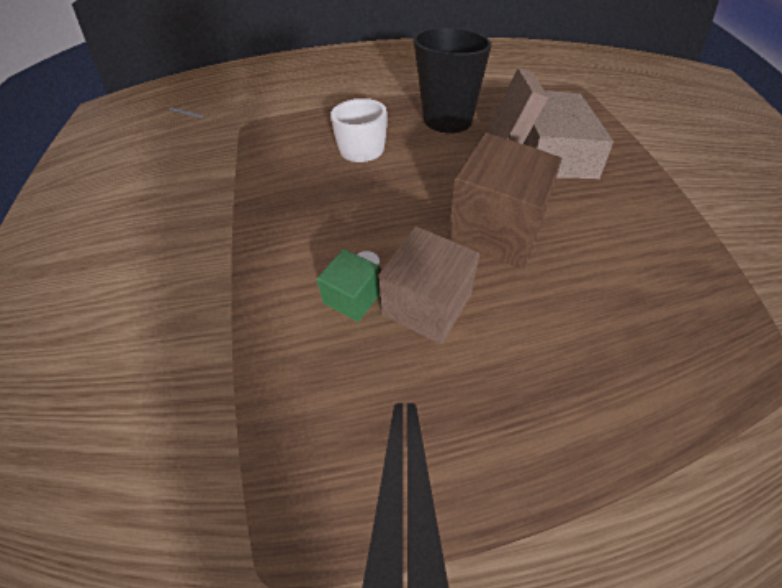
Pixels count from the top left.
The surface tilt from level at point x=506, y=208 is 90 degrees.
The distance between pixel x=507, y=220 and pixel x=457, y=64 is 158 millimetres.
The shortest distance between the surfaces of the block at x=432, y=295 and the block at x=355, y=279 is 10 millimetres.
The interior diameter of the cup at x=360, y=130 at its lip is 42 millimetres.
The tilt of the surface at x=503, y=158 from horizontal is 0 degrees.
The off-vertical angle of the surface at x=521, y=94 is 17 degrees.
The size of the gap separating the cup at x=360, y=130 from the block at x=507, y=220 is 93 millimetres.
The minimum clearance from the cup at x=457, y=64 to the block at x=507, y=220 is 82 millimetres.
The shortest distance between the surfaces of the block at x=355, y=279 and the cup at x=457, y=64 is 185 millimetres.
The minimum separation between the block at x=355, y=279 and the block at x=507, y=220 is 64 millimetres.
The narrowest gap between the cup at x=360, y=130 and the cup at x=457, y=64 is 43 millimetres.
